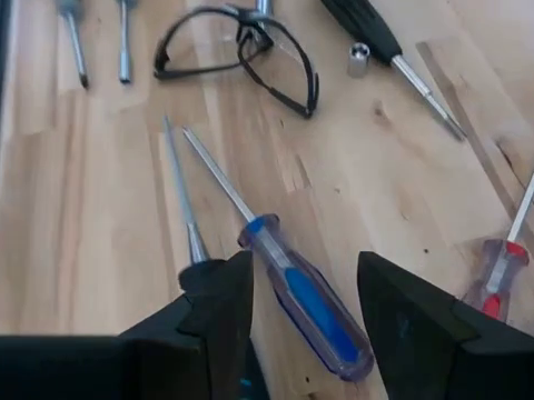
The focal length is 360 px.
Width of the screwdriver handle at pixel (307, 298) please. Tell me briefly.
The screwdriver handle at pixel (307, 298): about 0.028 m.
Sanity check: how long is the screwdriver handle at pixel (307, 298) really? Tell me briefly.
About 0.105 m, I think.
Depth of the screwdriver handle at pixel (307, 298) from the viewer? Tell me briefly.
It's roughly 0.198 m from the lens.
